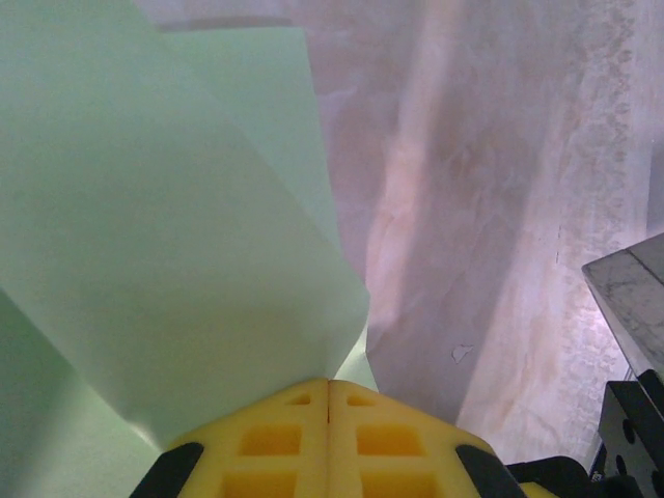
**Give me the depth of point column 228, row 291.
a: 3 inches
b: 2 inches
c: 4 inches
d: 1 inch**
a

**From point column 156, row 62, how far is point column 112, row 435 (inches)? Roughly is fine.**
2 inches

**Find the distance between point column 440, row 303 and the camera.
a: 5 inches
b: 3 inches**
a

